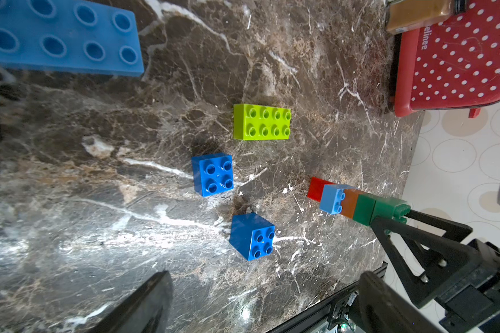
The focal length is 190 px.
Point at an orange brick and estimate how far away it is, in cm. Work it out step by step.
Pixel: (351, 199)
Edges: (343, 215), (355, 188)
Size in the image = sqrt((355 - 343)^2 + (215 - 188)^2) = 30 px
True size ≈ 3.5 cm
Depth = focal length * true size / size in the image = 190 * 3.5 / 30 = 22.2 cm
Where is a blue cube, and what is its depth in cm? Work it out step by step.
Pixel: (212, 167)
Edges: (211, 154), (215, 194)
Size in the image = sqrt((215 - 211)^2 + (194 - 154)^2) = 40 px
True size ≈ 3.3 cm
Depth = focal length * true size / size in the image = 190 * 3.3 / 40 = 15.7 cm
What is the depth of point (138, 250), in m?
0.16
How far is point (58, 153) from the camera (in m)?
0.12
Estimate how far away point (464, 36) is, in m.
0.33
